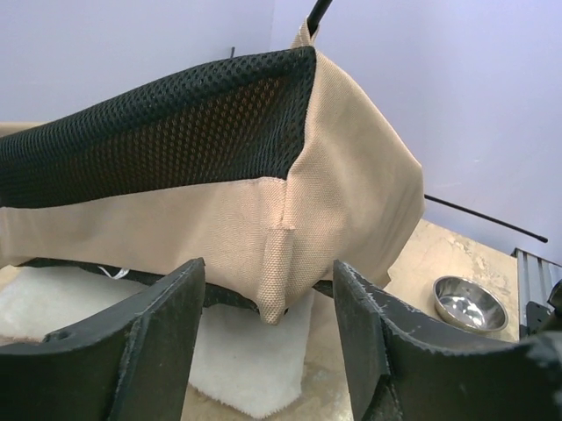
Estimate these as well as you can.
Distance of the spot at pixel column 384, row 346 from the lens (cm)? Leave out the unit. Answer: 8.2
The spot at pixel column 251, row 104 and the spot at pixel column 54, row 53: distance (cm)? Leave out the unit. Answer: 45.3
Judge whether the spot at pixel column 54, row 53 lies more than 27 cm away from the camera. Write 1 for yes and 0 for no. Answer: 1
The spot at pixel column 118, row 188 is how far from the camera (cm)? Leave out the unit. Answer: 23.5
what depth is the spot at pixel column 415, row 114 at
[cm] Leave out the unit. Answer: 77.3
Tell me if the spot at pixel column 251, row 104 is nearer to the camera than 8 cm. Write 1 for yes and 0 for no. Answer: 0
